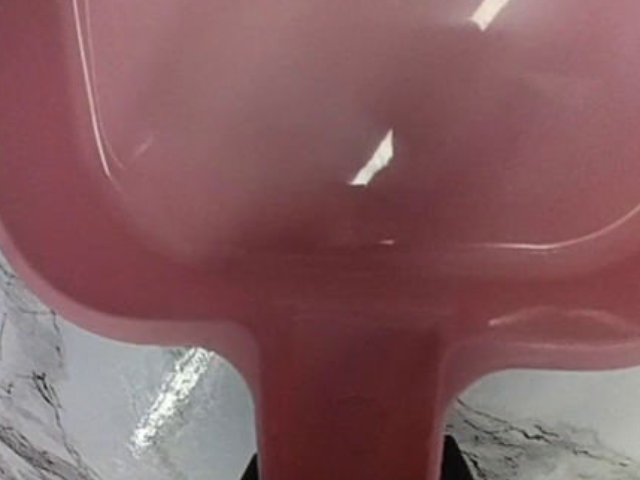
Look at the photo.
<question>What is the depth value of the spot at pixel column 90, row 178?</question>
<answer>The depth of the spot at pixel column 90, row 178 is 9.8 centimetres.</answer>
<question>I want to know how far the dustpan located at column 384, row 84 is from the camera.</question>
<answer>In camera coordinates, the dustpan located at column 384, row 84 has a depth of 8.7 centimetres.</answer>
<question>What's the depth to the spot at pixel column 472, row 434?</question>
<answer>The z-distance from the camera to the spot at pixel column 472, row 434 is 11.8 centimetres.</answer>
<question>Guess how far the spot at pixel column 230, row 304 is from the lens.</question>
<answer>The spot at pixel column 230, row 304 is at a depth of 7.8 centimetres.</answer>
<question>Please report the distance between the lens and the spot at pixel column 593, row 474.</question>
<answer>The spot at pixel column 593, row 474 sits 11.6 centimetres from the camera.</answer>
